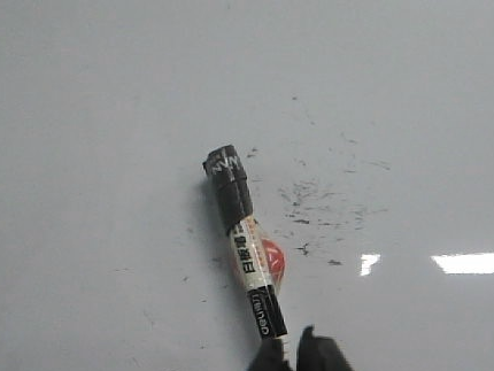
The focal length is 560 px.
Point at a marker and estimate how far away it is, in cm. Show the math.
Position in the image: (224, 169)
Edge pixels: (221, 148), (284, 334)
Size in pixels = √((284 - 221)² + (334 - 148)²) = 196 px
Real size ≈ 10.6 cm
Distance from the camera = focal length × real size / size in pixels = 560 × 10.6 / 196 = 30.3 cm
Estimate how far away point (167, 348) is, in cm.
32.2
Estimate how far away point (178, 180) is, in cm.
33.2
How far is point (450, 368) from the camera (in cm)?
31.3
